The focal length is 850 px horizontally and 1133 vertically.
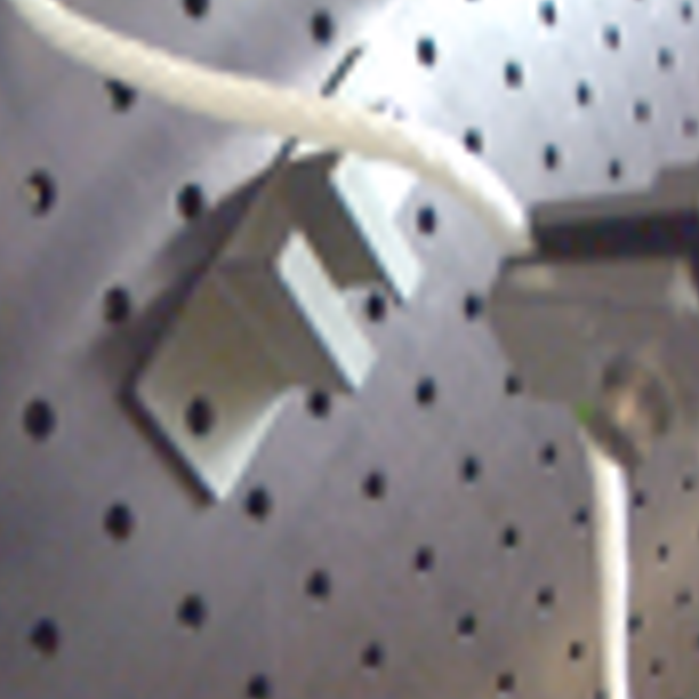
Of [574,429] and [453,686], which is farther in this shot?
[574,429]

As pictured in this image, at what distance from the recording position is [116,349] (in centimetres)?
17.5

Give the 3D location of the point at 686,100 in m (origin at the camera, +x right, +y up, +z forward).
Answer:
(0.130, 0.071, 0.303)

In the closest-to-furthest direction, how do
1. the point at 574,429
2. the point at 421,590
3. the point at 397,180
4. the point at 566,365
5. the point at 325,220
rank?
the point at 566,365
the point at 325,220
the point at 397,180
the point at 421,590
the point at 574,429

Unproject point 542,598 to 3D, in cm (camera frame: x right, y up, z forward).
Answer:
(6.3, -6.1, 26.7)

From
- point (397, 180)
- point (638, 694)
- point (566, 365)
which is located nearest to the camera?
point (566, 365)

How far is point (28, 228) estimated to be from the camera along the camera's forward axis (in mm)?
162

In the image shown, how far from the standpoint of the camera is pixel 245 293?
181 millimetres

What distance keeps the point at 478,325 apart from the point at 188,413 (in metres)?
0.087

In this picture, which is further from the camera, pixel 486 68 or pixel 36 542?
pixel 486 68

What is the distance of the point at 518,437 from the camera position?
24.9 centimetres

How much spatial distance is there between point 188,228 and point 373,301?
0.055 metres

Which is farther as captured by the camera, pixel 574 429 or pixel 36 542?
pixel 574 429

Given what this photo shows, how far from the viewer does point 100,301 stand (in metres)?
0.172

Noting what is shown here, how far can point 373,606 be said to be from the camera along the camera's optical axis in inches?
8.60

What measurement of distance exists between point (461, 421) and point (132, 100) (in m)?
0.112

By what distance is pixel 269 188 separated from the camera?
7.57 inches

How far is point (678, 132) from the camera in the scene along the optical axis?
0.982 ft

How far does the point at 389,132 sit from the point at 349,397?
0.266 feet

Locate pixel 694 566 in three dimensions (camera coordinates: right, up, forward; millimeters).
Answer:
(139, -67, 317)

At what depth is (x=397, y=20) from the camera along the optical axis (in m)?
0.216

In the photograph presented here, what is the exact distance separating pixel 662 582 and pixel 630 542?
28 mm

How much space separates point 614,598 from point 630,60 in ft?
0.510
